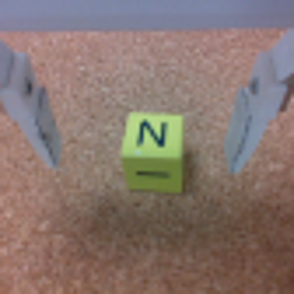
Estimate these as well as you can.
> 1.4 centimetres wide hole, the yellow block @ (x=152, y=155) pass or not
no
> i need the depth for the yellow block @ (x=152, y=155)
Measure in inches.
Depth: 8.2 inches.
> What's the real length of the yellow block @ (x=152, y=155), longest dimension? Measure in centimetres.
Roughly 4.8 centimetres.
